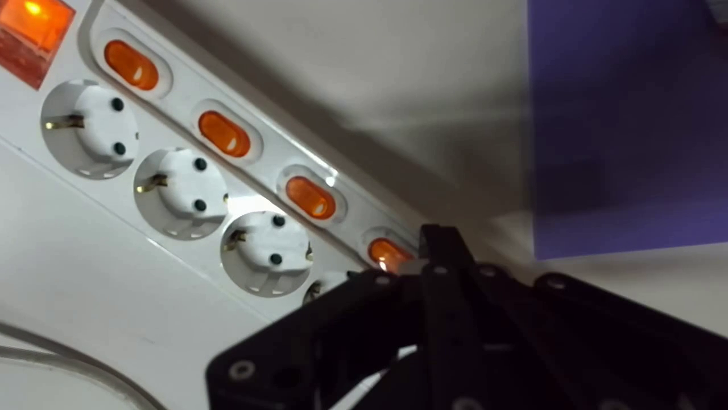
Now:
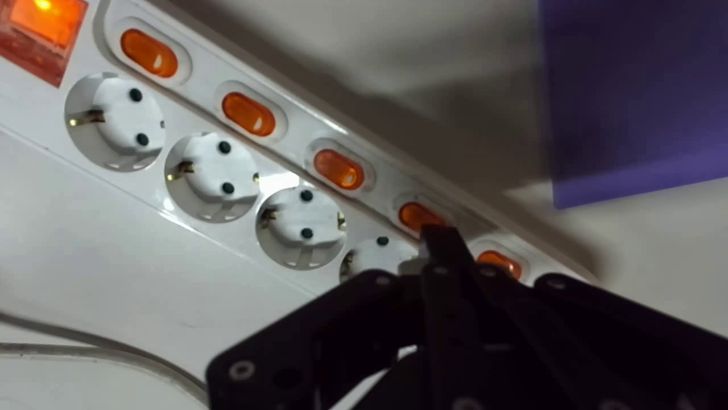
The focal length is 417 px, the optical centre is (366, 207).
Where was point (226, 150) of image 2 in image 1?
[202, 167]
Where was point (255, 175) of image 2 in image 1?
[225, 195]
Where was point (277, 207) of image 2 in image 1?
[248, 229]
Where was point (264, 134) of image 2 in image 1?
[237, 155]
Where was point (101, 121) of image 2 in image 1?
[80, 126]
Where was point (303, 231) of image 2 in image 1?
[273, 256]
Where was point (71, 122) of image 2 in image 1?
[47, 125]
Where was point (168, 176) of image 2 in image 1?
[138, 188]
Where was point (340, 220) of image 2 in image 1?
[309, 249]
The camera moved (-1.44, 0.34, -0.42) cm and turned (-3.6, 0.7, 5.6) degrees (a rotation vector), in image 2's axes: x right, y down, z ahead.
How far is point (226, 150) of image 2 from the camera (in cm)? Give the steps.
In image 1: (202, 167)
Lens distortion: small
With the camera's turn undone = (202, 167) rotated by (3.6, -0.7, -5.6) degrees = (190, 157)
Shift in x = 190 − 226 = -36 px
Pixels from centre = 190 − 366 = -176 px
Depth = (focal length × move right − pixels from centre × move ahead) / shift = (417 × (-1.44) − (-176) × (-0.42)) / (-36) = (-600.48 − 73.92) / (-36) = -674.4 / (-36) = 18.7 cm
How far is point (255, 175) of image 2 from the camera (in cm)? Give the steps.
In image 1: (225, 195)
Lens distortion: small
With the camera's turn undone = (225, 195) rotated by (3.6, -0.7, -5.6) degrees = (217, 183)
Shift in x = 217 − 255 = -38 px
Pixels from centre = 217 − 366 = -149 px
Depth = (focal length × move right − pixels from centre × move ahead) / shift = (417 × (-1.44) − (-149) × (-0.42)) / (-38) = (-600.48 − 62.58) / (-38) = -663.06 / (-38) = 17.4 cm
